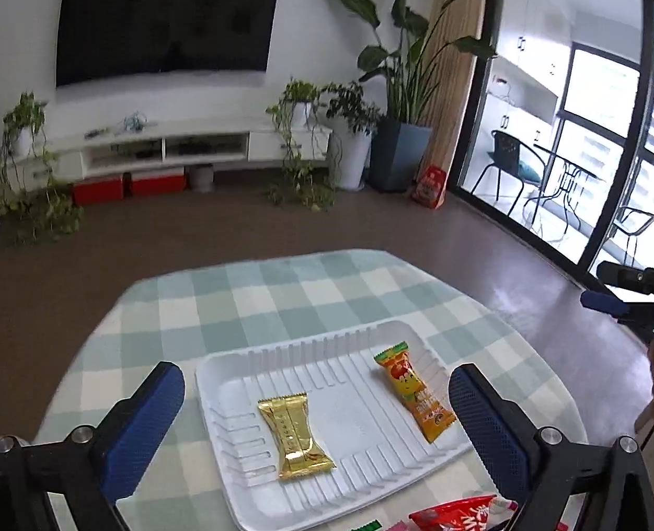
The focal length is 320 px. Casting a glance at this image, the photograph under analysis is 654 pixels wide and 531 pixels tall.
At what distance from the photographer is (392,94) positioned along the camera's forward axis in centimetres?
224.9

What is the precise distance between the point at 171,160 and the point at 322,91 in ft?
3.816

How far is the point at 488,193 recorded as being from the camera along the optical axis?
292.8 centimetres

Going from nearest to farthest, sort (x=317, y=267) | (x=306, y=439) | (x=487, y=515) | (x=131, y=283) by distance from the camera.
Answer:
1. (x=487, y=515)
2. (x=306, y=439)
3. (x=317, y=267)
4. (x=131, y=283)

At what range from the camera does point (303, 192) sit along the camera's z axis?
2.160 m

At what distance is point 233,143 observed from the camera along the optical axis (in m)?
2.097

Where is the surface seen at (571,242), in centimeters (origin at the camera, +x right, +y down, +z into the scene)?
(234.1, -23.6, 245.0)

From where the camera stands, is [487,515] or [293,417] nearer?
[487,515]

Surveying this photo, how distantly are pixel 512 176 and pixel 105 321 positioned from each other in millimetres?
3331

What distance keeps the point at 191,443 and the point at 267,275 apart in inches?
12.12

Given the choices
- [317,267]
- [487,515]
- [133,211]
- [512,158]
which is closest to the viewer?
[487,515]

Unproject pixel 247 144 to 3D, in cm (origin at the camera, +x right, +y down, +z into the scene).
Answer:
(-51.2, -79.3, 196.7)

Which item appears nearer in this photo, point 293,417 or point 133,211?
point 293,417

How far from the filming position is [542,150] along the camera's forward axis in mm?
2959

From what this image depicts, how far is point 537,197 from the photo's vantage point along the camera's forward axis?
2.772 metres

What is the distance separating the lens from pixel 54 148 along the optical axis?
1.420m

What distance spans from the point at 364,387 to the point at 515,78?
3.522 metres

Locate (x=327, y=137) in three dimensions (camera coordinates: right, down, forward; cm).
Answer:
(0.8, -88.8, 213.1)

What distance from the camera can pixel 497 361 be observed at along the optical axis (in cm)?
45.0

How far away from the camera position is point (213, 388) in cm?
32.7

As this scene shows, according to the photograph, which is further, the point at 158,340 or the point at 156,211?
the point at 156,211

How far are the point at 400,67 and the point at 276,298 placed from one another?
7.656 ft

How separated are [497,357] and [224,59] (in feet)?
7.802
